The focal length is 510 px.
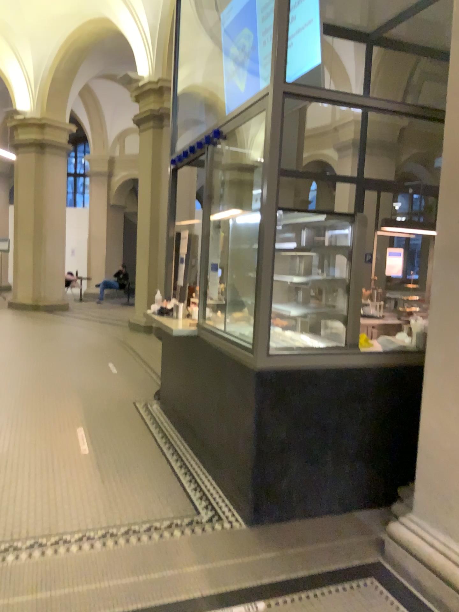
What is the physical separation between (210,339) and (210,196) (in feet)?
3.76

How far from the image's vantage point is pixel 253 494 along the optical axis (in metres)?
3.04

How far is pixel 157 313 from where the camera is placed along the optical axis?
14.0 feet

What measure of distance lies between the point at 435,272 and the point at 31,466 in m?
2.94

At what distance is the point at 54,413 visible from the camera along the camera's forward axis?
4668 millimetres

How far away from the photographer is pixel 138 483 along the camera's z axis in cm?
342

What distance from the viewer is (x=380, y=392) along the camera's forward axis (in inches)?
129

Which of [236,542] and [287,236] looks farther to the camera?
[287,236]

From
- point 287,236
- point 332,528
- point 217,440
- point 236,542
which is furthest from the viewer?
point 287,236

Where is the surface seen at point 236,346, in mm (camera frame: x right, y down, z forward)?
(51, 300, 3225)

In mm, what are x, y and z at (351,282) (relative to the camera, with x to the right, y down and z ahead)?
(797, -112, 3309)

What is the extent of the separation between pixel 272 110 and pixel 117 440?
282 cm

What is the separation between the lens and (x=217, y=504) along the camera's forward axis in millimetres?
3180

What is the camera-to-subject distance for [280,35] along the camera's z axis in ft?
9.25

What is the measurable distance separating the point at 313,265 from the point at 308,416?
122 centimetres

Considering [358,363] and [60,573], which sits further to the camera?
[358,363]

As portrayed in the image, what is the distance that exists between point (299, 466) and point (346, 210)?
1.63 metres

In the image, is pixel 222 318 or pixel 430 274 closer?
pixel 430 274

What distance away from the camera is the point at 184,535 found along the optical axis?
281cm

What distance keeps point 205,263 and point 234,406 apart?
4.16 feet

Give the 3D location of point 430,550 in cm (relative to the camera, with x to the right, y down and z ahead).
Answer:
(95, 118, 240)

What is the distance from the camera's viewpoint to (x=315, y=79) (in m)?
3.20

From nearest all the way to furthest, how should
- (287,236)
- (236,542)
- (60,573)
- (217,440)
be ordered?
1. (60,573)
2. (236,542)
3. (217,440)
4. (287,236)
